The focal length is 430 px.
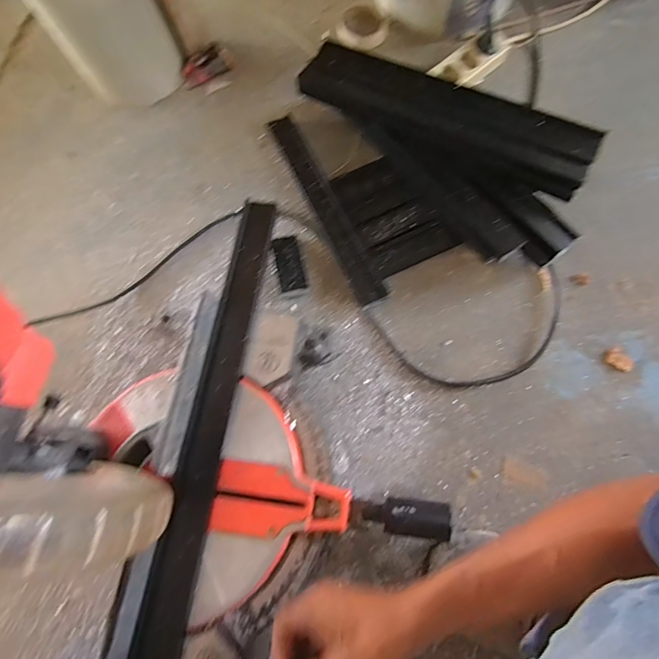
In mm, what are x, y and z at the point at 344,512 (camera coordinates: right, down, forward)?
(18, 198, 484)

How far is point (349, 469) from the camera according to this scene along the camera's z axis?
56.0 centimetres

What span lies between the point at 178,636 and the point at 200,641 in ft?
0.073

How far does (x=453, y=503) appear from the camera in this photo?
53.8 cm

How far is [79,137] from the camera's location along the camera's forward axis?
0.750 metres

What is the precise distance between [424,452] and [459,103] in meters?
0.493

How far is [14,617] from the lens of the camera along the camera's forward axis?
55.0 cm

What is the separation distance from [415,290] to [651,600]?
1.525 ft

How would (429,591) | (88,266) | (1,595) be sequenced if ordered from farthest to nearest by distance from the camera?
(88,266)
(1,595)
(429,591)

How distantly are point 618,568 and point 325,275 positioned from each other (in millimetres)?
459

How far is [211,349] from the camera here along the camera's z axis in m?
0.517

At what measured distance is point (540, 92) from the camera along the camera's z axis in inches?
27.72

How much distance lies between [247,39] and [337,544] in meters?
0.858

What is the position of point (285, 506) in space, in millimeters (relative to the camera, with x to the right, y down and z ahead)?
(-47, 194, 491)

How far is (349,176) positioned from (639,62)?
55.5cm

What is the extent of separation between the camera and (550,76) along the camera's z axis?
2.328ft

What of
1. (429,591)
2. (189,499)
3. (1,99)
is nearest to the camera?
(429,591)

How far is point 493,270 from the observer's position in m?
0.606

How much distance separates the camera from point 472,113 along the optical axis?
584 mm

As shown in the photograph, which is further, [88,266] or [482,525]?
[88,266]

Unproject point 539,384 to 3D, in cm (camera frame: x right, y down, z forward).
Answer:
(28.3, 7.3, 56.5)

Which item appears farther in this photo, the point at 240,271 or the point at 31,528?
the point at 240,271

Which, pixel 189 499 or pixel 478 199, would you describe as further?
pixel 478 199
